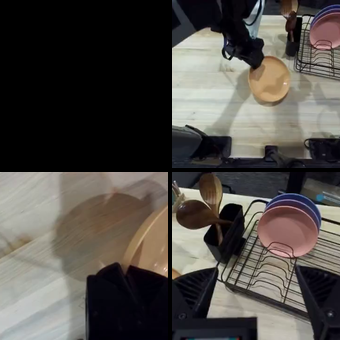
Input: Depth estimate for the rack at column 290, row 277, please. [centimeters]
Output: 52.1 centimetres.
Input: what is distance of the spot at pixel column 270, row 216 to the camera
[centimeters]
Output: 48.7 centimetres.
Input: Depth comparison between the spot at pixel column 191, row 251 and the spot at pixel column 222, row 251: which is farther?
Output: The spot at pixel column 191, row 251.
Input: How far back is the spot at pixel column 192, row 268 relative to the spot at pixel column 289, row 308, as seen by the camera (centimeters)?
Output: 9.4 centimetres.
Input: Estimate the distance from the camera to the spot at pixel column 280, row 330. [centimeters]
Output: 44.9 centimetres.
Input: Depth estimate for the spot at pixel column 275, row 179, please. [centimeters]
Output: 212.7 centimetres.
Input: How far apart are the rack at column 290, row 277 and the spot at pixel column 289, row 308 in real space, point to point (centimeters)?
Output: 11.3 centimetres.
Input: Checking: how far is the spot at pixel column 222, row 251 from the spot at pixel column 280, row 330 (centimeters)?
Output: 25.5 centimetres.
